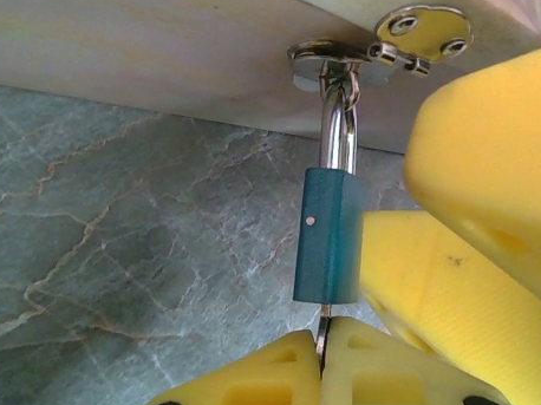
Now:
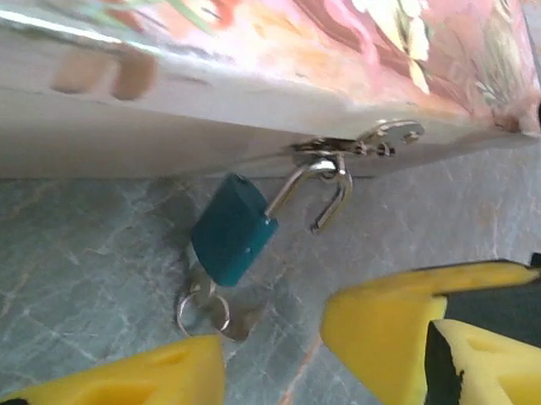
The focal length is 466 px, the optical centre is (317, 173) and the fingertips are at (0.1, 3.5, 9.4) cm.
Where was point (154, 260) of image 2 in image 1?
[229, 217]
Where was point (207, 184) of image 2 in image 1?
[287, 149]
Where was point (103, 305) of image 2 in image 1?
[177, 254]
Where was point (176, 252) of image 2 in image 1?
[252, 213]
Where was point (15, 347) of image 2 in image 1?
[89, 280]
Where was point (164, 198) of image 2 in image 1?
[245, 157]
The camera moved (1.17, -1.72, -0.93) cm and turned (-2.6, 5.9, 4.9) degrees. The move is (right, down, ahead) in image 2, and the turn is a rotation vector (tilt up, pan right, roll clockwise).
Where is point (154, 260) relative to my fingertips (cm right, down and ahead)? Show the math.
In image 1: (229, 217)
Lens distortion: small
Corrected for the turn = (229, 217) rotated by (2.6, -5.9, -4.9) degrees = (182, 206)
Disparity in y = 206 - 260 = -54 px
Pixels from centre = 206 - 173 = 33 px
Depth = (focal length * move down - pixels from centre * move ahead) / disparity = (466 * (-1.72) - 33 * (-0.93)) / (-54) = (-801.52 - (-30.69)) / (-54) = -770.83 / (-54) = 14.3 cm
Right of the camera = (x - centre x) * depth / focal length = (154 - 317) * 14.3 / 466 = -5.0 cm
Down from the camera = (y - centre y) * depth / focal length = (260 - 173) * 14.3 / 466 = 2.7 cm
Offset = (right, down, depth) - fingertips = (-5.0, 2.7, 14.3) - (0.1, 3.5, 9.4) = (-5.1, -0.8, 4.9) cm
Between the fingers? no
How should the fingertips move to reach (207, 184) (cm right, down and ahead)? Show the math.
In image 1: (287, 149)
Lens distortion: small
Corrected for the turn = (287, 149) rotated by (2.6, -5.9, -4.9) degrees = (235, 132)
Disparity in y = 132 - 184 = -52 px
Pixels from centre = 132 - 173 = -41 px
Depth = (focal length * move down - pixels from centre * move ahead) / disparity = (466 * (-1.72) - (-41) * (-0.93)) / (-52) = (-801.52 - 38.13) / (-52) = -839.65 / (-52) = 16.1 cm
Right of the camera = (x - centre x) * depth / focal length = (207 - 317) * 16.1 / 466 = -3.8 cm
Down from the camera = (y - centre y) * depth / focal length = (184 - 173) * 16.1 / 466 = 0.4 cm
Offset = (right, down, depth) - fingertips = (-3.8, 0.4, 16.1) - (0.1, 3.5, 9.4) = (-3.9, -3.1, 6.7) cm
Between the fingers? no
